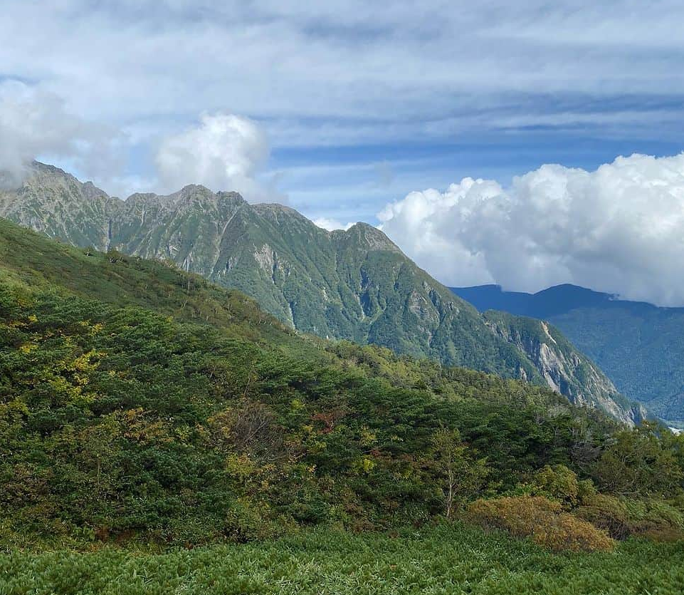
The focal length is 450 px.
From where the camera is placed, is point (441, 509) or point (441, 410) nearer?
point (441, 509)

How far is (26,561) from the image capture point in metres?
18.6

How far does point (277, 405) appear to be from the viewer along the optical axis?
62.4m

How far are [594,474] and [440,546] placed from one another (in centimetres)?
4197

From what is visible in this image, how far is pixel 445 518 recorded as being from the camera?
43.3 metres

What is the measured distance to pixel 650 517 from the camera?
47454 millimetres

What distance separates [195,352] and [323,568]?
170 ft

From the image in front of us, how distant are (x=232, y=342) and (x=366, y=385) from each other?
24576mm

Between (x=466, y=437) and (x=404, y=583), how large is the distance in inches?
1873

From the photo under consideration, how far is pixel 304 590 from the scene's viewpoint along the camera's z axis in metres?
18.1

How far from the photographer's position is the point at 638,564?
27.9 meters

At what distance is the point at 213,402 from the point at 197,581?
40.0 m

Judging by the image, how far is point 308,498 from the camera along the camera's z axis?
45421 millimetres

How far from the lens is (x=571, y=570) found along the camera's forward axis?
2385cm

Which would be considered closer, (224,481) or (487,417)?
(224,481)

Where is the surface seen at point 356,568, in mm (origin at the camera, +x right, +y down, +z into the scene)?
(759, 13599, 22819)

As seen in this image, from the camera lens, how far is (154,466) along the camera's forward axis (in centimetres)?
4003

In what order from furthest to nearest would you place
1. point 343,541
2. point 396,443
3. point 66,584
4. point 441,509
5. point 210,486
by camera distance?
point 396,443 > point 441,509 > point 210,486 > point 343,541 > point 66,584

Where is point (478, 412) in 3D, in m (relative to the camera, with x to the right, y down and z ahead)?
(23.29, 19.60, 77.14)

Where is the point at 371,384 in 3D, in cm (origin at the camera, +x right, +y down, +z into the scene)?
(510, 1481, 7702)

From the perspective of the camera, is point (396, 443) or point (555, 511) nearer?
point (555, 511)

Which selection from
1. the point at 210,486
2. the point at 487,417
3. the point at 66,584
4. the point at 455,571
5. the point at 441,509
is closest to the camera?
the point at 66,584

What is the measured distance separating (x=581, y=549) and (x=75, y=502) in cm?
3704
